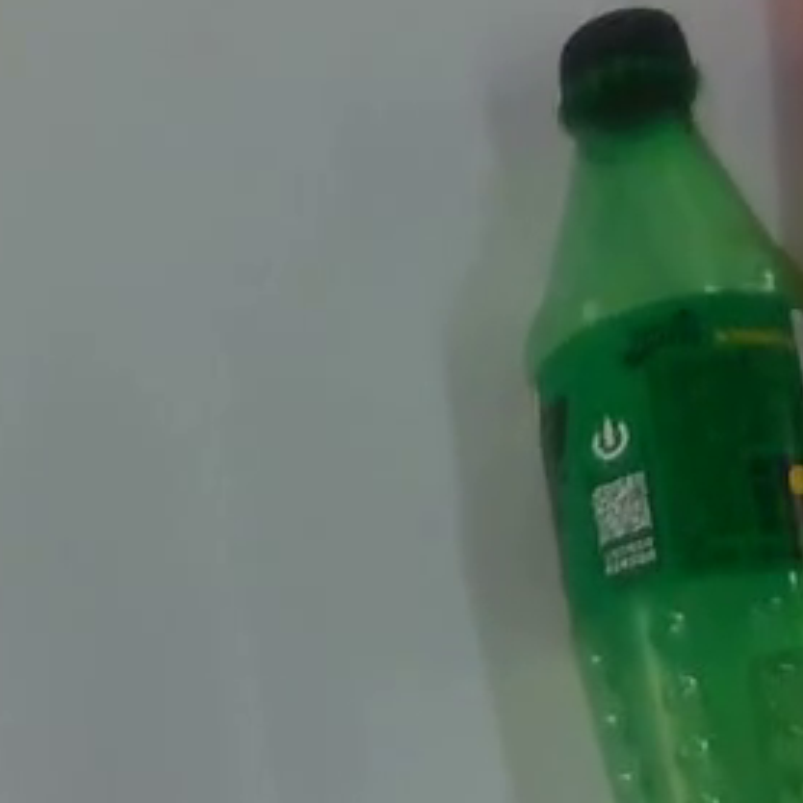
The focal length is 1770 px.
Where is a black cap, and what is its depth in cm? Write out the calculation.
Pixel: (625, 64)
Edge pixels: (561, 69), (694, 69)
Apparent size = 694 - 561 = 133 px
Physical size: about 2.9 cm
Distance = focal length * physical size / apparent size = 1770 * 2.9 / 133 = 38.6 cm
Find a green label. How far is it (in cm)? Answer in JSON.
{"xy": [691, 411], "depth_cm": 35.0}
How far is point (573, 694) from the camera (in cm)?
39.0
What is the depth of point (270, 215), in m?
0.437
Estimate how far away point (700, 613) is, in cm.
34.0
